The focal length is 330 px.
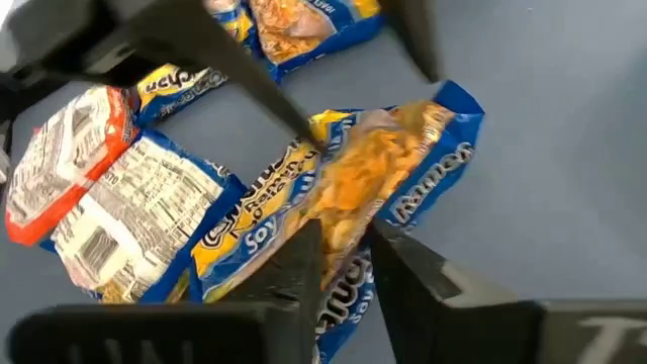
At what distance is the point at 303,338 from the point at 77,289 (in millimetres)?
237

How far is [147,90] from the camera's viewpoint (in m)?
0.27

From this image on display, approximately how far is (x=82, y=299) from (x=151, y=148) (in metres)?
0.11

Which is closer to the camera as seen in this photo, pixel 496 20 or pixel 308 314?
pixel 308 314

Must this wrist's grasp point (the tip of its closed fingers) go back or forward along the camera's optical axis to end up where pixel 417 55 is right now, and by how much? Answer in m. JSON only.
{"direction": "forward", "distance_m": 0.023}

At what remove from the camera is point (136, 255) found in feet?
0.61

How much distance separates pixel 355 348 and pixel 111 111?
10.18 inches

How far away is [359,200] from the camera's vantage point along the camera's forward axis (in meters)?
0.11

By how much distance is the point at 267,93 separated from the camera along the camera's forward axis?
12.4 centimetres

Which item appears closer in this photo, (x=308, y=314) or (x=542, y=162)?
(x=308, y=314)

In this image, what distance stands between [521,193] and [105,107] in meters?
0.31

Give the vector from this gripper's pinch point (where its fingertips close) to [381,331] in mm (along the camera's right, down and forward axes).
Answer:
(17, 51, 43)

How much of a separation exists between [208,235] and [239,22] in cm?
17.9

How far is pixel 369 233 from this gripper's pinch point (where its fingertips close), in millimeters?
6

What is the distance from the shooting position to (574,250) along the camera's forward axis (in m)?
0.14

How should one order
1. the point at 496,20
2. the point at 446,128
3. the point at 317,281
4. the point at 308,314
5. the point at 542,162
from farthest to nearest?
the point at 496,20, the point at 542,162, the point at 446,128, the point at 317,281, the point at 308,314

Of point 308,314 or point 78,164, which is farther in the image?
point 78,164

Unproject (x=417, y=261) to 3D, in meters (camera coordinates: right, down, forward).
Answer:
(0.022, 0.019, 0.075)

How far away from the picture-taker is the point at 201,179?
202mm

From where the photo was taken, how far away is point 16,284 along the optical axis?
249mm

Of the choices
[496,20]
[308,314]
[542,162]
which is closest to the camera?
[308,314]

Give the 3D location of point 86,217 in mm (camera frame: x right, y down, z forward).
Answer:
(-154, 25, 215)

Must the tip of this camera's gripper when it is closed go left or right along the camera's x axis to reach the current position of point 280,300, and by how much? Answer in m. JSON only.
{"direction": "left", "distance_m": 0.018}

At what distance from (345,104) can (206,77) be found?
0.406 ft

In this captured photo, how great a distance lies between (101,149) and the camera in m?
0.24

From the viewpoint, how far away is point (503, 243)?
153mm

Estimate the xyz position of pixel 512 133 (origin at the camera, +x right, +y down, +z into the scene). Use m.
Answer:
(0.104, -0.025, 0.178)
